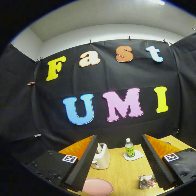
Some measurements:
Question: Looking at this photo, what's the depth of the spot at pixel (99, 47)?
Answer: about 36.3 inches

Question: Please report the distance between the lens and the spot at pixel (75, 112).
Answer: about 35.3 inches

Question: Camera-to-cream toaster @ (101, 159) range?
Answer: about 16.7 inches

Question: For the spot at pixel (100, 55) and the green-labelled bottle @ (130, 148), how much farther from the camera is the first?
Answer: about 16.4 inches

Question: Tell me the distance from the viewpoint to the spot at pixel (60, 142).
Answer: about 36.0 inches

